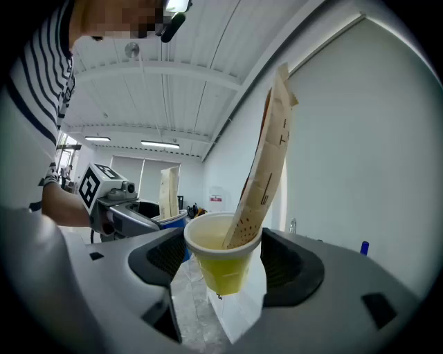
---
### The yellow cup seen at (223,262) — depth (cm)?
6

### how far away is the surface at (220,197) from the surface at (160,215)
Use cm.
150

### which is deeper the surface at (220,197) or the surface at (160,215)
surface at (220,197)

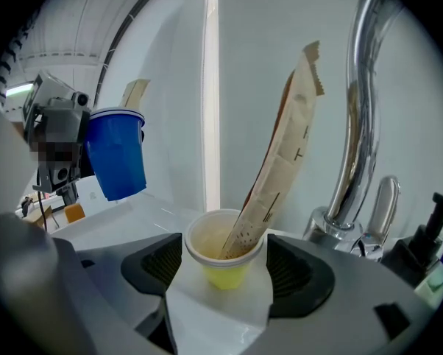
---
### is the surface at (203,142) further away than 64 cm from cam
No.

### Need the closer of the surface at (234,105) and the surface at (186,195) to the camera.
surface at (234,105)

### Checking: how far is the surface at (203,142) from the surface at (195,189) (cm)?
14

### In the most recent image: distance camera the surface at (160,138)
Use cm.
35

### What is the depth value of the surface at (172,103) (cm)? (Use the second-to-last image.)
168

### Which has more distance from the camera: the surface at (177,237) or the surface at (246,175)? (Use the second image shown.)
surface at (246,175)

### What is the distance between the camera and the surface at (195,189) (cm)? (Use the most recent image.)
34

